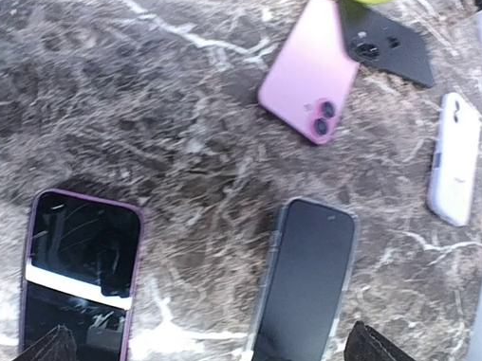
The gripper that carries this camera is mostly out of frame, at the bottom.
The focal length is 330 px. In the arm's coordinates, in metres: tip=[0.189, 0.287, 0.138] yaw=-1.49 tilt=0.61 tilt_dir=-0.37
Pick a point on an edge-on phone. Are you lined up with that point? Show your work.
Edge-on phone: at (313, 237)
Going straight down, the gripper lands at: (159, 279)
Error right in the image ≈ 0.114 m
Error up in the image ≈ 0.026 m
Image right, in the arm's axes = (cos(yaw), sin(yaw)) = (cos(-1.49), sin(-1.49)) = (0.081, -0.997)
Image up, in the arm's axes = (-sin(yaw), cos(yaw)) = (0.997, 0.081)
Move = error right * image right + error up * image up = 0.114 * (0.081, -0.997) + 0.026 * (0.997, 0.081) = (0.035, -0.112) m
Target = tip + move = (0.189, 0.287) + (0.035, -0.112) = (0.224, 0.175) m
Distance to move = sqrt(0.035^2 + (-0.112)^2) = 0.117 m
Lined up (within 0.02 m)? 0.117 >= 0.02, so no
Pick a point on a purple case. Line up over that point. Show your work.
Purple case: at (135, 208)
Going straight down, the gripper lands at: (159, 279)
Error right in the image ≈ -0.017 m
Error up in the image ≈ 0.049 m
Image right, in the arm's axes = (cos(yaw), sin(yaw)) = (cos(-1.49), sin(-1.49)) = (0.081, -0.997)
Image up, in the arm's axes = (-sin(yaw), cos(yaw)) = (0.997, 0.081)
Move = error right * image right + error up * image up = -0.017 * (0.081, -0.997) + 0.049 * (0.997, 0.081) = (0.047, 0.021) m
Target = tip + move = (0.189, 0.287) + (0.047, 0.021) = (0.236, 0.308) m
Distance to move = sqrt(0.047^2 + 0.021^2) = 0.051 m
Lined up before the move (within 0.02 m)? 0.051 >= 0.02, so no
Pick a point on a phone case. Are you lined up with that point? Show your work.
Phone case: at (454, 158)
Going straight down, the gripper lands at: (159, 279)
Error right in the image ≈ 0.321 m
Error up in the image ≈ 0.100 m
Image right, in the arm's axes = (cos(yaw), sin(yaw)) = (cos(-1.49), sin(-1.49)) = (0.081, -0.997)
Image up, in the arm's axes = (-sin(yaw), cos(yaw)) = (0.997, 0.081)
Move = error right * image right + error up * image up = 0.321 * (0.081, -0.997) + 0.100 * (0.997, 0.081) = (0.126, -0.312) m
Target = tip + move = (0.189, 0.287) + (0.126, -0.312) = (0.315, -0.025) m
Distance to move = sqrt(0.126^2 + (-0.312)^2) = 0.336 m
Lined up (within 0.02 m)? 0.336 >= 0.02, so no
